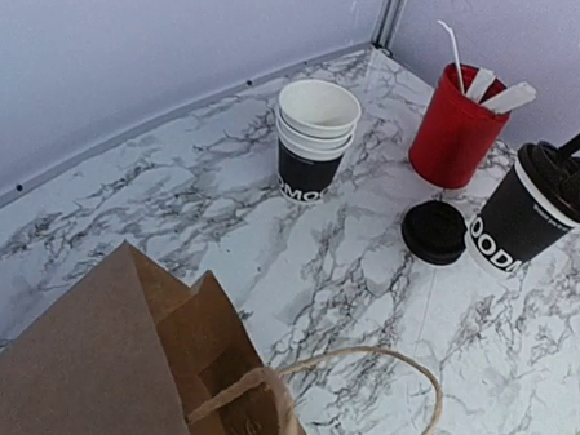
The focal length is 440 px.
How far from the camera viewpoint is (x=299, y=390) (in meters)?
0.411

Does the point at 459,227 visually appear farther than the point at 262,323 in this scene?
Yes

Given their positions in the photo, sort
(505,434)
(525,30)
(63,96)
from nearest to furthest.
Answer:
(505,434) < (63,96) < (525,30)

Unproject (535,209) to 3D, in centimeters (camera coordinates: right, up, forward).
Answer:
(20.3, 1.0, 32.4)

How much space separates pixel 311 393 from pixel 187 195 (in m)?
0.289

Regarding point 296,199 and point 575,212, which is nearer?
point 575,212

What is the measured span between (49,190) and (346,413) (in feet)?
1.522

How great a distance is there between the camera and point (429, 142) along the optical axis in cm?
59.0

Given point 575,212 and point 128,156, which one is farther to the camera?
point 128,156

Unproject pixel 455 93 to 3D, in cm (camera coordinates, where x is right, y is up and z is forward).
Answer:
(20.9, 16.0, 51.4)

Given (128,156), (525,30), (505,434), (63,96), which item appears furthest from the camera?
(525,30)

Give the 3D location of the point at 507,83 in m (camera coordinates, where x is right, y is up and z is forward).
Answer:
(0.406, 0.260, 0.731)

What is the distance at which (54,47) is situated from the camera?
457 millimetres

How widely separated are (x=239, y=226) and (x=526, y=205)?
0.325 meters

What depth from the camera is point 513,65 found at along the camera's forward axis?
703 millimetres

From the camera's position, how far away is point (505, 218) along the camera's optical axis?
35.1 centimetres

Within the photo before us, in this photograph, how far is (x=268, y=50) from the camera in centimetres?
72.0

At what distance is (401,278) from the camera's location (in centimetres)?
50.8

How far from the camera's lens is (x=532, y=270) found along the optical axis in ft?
1.788

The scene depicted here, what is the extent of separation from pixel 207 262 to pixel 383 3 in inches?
26.35

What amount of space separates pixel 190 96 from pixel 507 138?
1.956 ft

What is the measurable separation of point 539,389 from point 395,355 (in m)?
0.197

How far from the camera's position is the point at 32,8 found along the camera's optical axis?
0.403m
